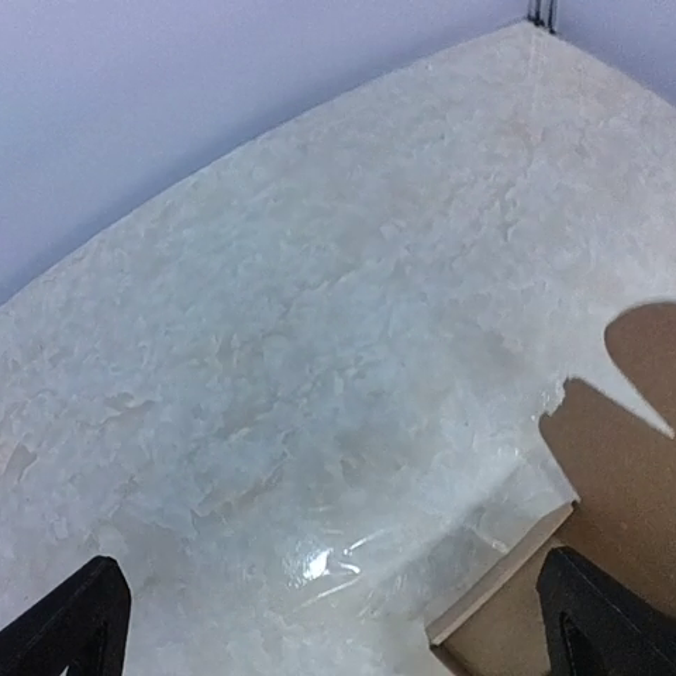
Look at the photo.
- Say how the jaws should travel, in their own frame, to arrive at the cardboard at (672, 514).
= 13.9 cm to the right, 4.7 cm down and 4.8 cm forward
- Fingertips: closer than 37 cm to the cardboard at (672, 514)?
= yes
